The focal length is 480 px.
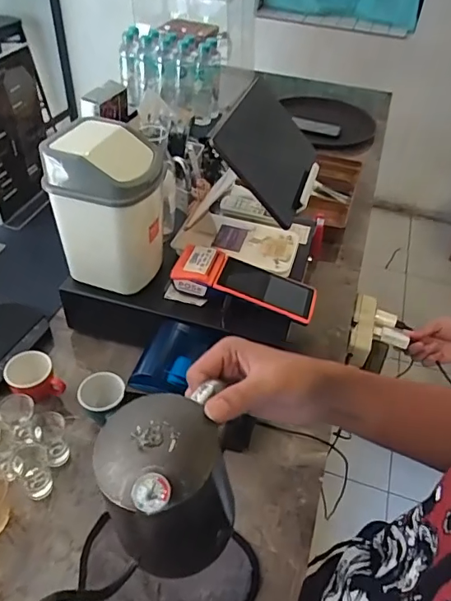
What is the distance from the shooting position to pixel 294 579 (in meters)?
0.561

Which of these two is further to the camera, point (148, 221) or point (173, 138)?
point (173, 138)

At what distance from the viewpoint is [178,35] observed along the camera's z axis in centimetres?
127.3

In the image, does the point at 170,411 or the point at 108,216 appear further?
the point at 108,216

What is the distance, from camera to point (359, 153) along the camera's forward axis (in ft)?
4.179

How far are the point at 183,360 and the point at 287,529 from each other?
0.263 metres

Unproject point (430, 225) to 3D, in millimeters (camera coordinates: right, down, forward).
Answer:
(1147, -421, 2674)

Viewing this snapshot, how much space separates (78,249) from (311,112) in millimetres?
1035

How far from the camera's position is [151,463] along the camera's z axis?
320mm

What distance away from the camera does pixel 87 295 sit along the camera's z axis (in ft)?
2.409

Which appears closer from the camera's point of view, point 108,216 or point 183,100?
point 108,216

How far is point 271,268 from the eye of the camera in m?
0.761

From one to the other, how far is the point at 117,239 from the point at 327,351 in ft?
1.348

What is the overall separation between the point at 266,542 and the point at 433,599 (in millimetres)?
368

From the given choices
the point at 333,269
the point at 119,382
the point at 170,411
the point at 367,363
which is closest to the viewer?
the point at 170,411

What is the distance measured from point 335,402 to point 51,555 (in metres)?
0.388

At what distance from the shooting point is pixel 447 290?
2205mm

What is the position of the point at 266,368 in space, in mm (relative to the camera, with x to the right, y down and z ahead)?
(32, 54, 382)

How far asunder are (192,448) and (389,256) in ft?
7.792

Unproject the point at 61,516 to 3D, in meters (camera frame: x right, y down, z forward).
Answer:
(-0.206, 0.271, 0.601)

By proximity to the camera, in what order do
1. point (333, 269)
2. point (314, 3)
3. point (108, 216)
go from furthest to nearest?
point (314, 3), point (333, 269), point (108, 216)

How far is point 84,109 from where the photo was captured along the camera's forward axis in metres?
1.137

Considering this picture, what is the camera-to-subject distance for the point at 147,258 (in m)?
0.686
